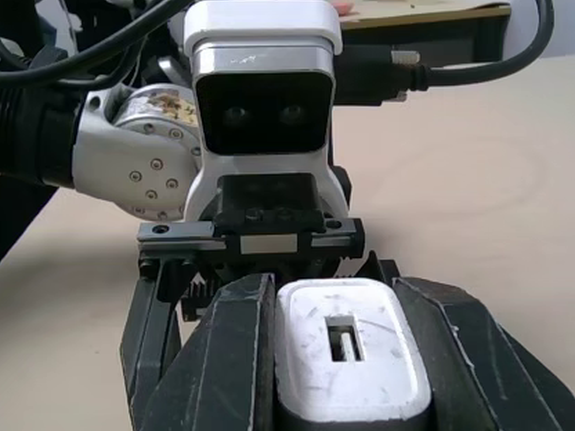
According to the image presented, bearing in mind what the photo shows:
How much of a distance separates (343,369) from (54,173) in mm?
231

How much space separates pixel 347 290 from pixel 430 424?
0.028 meters

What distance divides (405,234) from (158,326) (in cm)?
18.2

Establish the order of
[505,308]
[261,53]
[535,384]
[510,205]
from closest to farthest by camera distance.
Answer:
1. [535,384]
2. [261,53]
3. [505,308]
4. [510,205]

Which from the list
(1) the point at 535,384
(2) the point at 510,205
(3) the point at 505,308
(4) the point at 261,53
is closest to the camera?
(1) the point at 535,384

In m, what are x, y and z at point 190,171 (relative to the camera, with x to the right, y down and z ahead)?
(-0.048, -0.021, 0.271)

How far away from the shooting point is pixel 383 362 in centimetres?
7.8

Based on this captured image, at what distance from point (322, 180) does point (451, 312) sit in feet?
0.441

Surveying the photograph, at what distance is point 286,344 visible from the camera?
8.1 centimetres

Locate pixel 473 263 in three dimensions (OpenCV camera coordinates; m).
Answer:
(0.091, 0.023, 0.266)

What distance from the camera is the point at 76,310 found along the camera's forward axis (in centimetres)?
27.4

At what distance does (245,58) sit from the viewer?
0.519 feet

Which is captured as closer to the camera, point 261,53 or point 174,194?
point 261,53

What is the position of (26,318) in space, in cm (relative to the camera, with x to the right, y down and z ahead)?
(-13.1, 5.2, 27.2)

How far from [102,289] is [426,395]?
249 mm

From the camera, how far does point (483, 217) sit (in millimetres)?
313

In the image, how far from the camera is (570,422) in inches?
2.35

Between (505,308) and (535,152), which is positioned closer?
(505,308)

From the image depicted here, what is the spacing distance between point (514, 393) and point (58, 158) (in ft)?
0.810

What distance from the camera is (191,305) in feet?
0.617

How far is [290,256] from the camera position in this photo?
174mm

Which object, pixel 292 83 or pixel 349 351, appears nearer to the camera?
pixel 349 351

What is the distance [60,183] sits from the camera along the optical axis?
0.274m
